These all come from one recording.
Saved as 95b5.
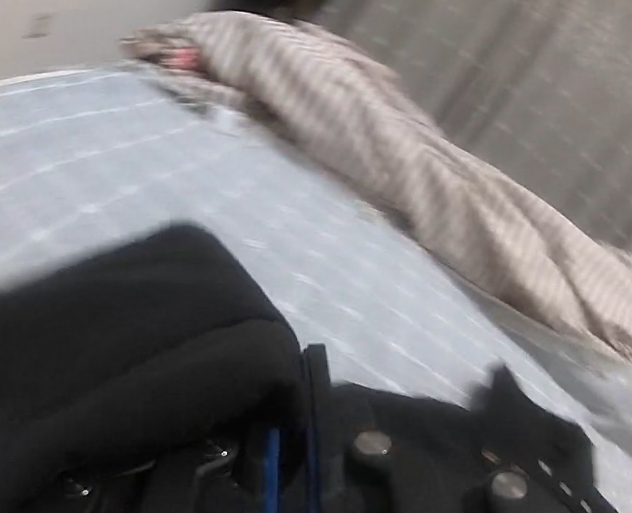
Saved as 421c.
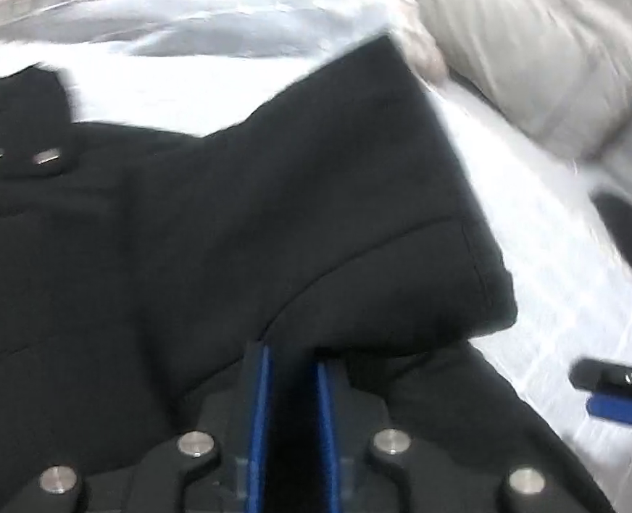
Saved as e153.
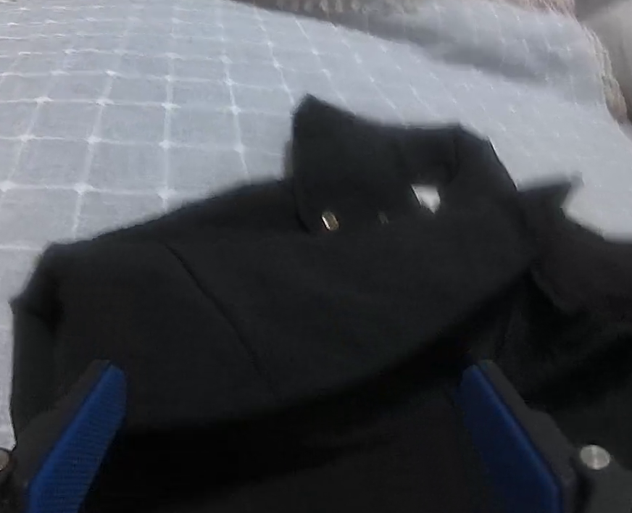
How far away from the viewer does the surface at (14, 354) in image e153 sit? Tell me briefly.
Somewhere near 21.0 cm.
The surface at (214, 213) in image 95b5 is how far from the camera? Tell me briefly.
Close to 49.3 cm.
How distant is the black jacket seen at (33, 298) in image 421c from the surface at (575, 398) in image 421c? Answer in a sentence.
It comes to 41.7 cm.
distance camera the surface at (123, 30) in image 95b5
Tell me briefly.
134.8 cm.
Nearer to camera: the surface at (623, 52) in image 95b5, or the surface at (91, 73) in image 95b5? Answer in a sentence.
It's the surface at (91, 73) in image 95b5.
